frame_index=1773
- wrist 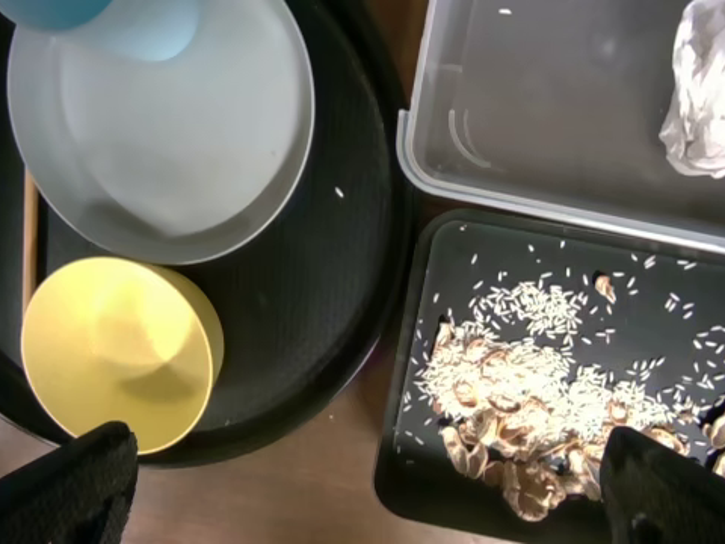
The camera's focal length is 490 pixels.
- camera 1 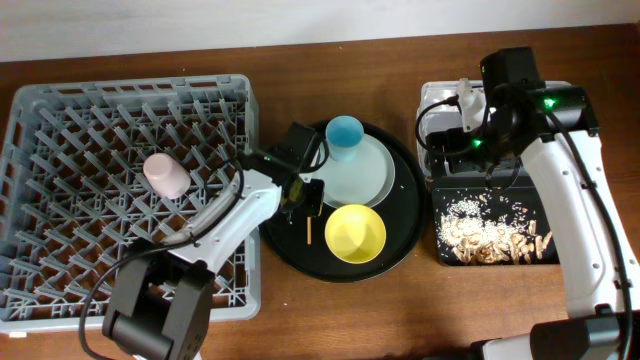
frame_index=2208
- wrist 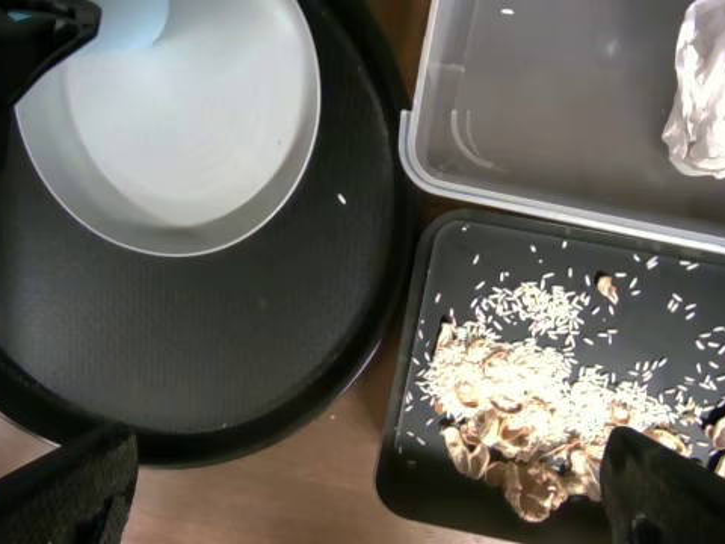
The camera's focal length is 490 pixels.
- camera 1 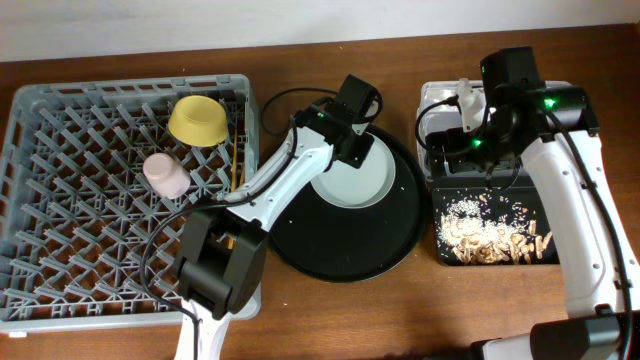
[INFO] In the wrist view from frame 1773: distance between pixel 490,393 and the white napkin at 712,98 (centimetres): 19.6
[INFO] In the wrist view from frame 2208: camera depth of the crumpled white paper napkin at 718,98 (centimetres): 22.3
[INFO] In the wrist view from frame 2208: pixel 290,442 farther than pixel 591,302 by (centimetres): 4.4
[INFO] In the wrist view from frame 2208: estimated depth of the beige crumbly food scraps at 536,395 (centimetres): 30.4
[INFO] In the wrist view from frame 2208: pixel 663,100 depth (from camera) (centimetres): 26.6
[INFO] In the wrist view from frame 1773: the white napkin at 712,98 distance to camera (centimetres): 22.5
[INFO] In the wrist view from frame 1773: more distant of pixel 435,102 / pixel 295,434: pixel 295,434
